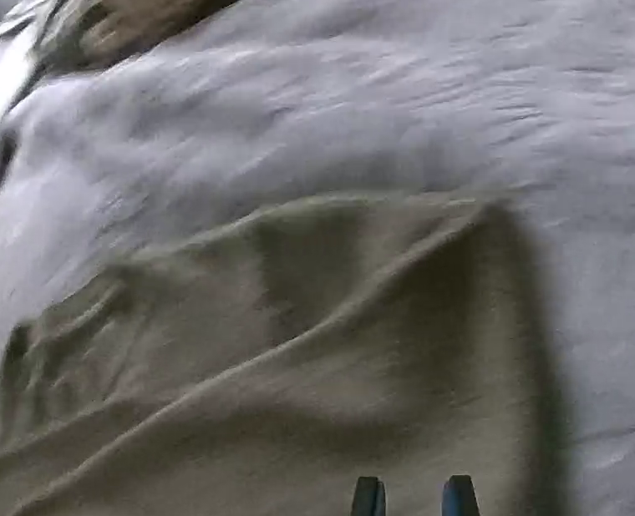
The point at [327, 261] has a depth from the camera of 21 cm.
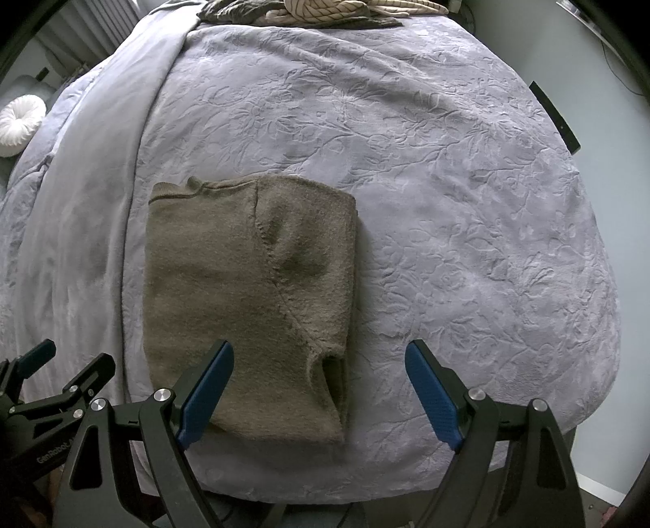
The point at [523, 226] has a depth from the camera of 22 cm.
